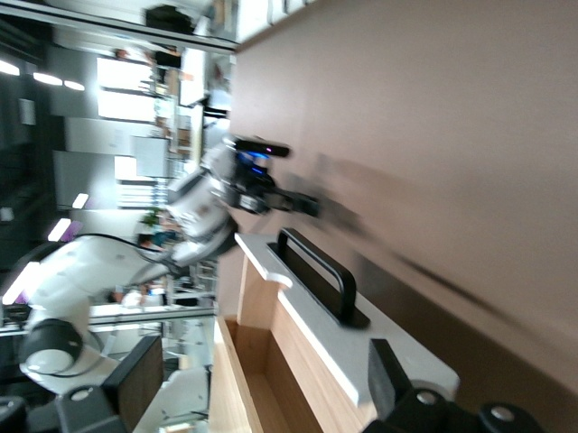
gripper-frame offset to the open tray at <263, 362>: left 29 mm, down 205 mm, forward 353 mm
